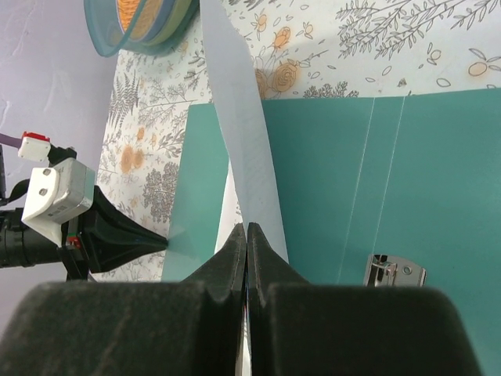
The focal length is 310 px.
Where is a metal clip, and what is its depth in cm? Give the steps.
Pixel: (387, 270)
Edge pixels: (365, 269), (425, 273)
Span in the image = √((425 - 365)² + (273 - 269)²) = 60 px
True span ≈ 3.7 cm
Depth = focal length · true span / span in the image = 310 · 3.7 / 60 = 19.1 cm
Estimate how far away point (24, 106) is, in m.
0.51
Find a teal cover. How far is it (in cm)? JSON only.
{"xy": [395, 176], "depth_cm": 20.3}
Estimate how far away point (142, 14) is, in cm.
34.6
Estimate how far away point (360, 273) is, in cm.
21.3
